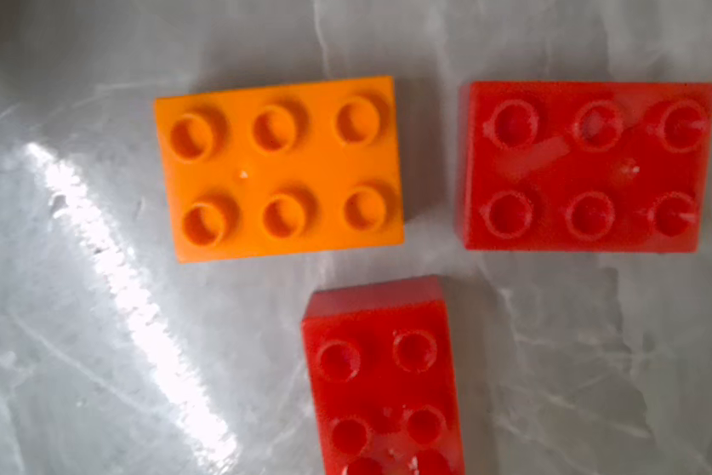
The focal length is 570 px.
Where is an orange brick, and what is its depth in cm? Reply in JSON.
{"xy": [281, 158], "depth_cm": 11.5}
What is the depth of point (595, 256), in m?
0.139
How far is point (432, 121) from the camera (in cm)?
13.2
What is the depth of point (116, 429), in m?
0.150
